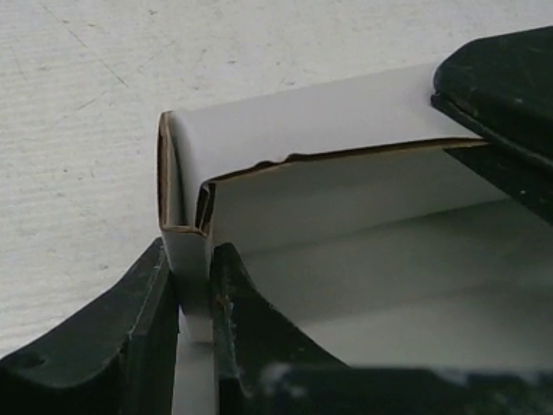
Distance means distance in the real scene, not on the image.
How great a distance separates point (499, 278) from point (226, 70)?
117mm

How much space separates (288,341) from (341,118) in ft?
0.158

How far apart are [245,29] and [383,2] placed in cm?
6.2

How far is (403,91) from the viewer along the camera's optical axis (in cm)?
12.0

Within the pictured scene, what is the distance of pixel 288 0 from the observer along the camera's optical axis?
0.751 feet

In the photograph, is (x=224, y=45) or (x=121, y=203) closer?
(x=121, y=203)

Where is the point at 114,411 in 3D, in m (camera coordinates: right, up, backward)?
(-0.018, -0.023, -0.064)

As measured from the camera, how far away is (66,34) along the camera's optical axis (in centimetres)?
20.1

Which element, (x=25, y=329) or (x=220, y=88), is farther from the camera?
(x=220, y=88)

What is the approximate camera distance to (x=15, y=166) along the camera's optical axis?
17.7 centimetres

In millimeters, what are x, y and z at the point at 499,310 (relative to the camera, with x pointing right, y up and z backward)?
(70, -33, -191)

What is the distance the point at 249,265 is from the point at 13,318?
72 mm

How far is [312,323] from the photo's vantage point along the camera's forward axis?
178 millimetres

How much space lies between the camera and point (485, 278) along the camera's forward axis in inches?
7.61

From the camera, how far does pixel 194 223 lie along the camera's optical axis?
0.115m

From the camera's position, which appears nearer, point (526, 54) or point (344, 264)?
point (526, 54)

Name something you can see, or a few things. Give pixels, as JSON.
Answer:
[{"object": "paper box", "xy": [333, 168]}]

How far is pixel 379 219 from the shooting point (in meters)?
0.185
